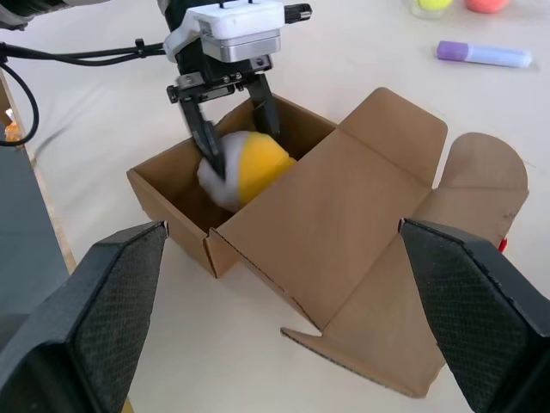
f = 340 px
1. In the actual world, pixel 172,163 is how far from pixel 174,33?
9.2 centimetres
2. What depth would a depth sensor at the camera report for pixel 389,205?
24.2 centimetres
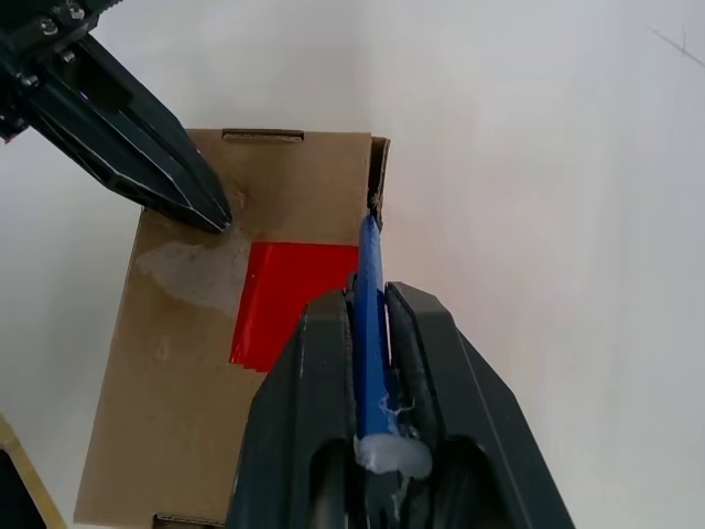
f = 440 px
3. In the actual world, pixel 337,334 is how far from pixel 292,281?
7.6 centimetres
4. What depth would a depth sensor at the camera report for pixel 147,417?
13.1 centimetres
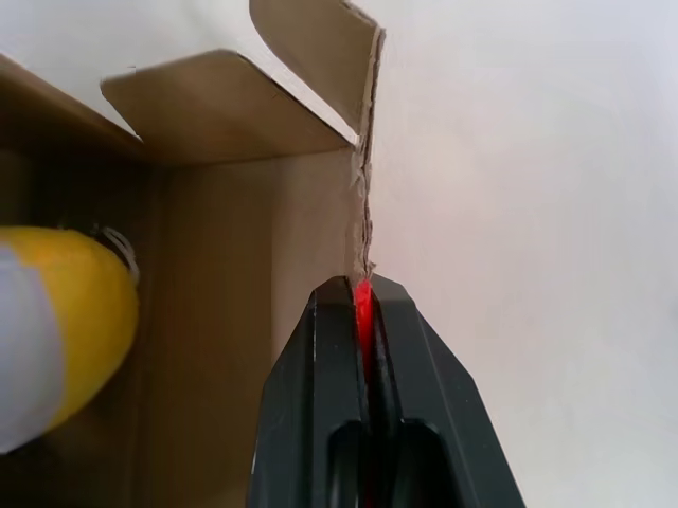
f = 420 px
5. In the actual world, pixel 196,122 is how far from pixel 392,382?
9.6 centimetres
6. What depth would a depth sensor at the camera report for pixel 196,122?
12.2 centimetres
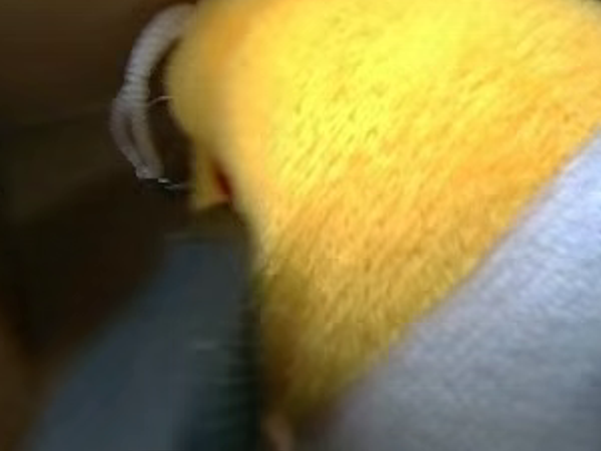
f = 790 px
7. In the actual world, pixel 587,403 is how far from pixel 229,313?
3.5 centimetres
8. What depth would a depth sensor at the camera report for pixel 159,81?
11.4 centimetres
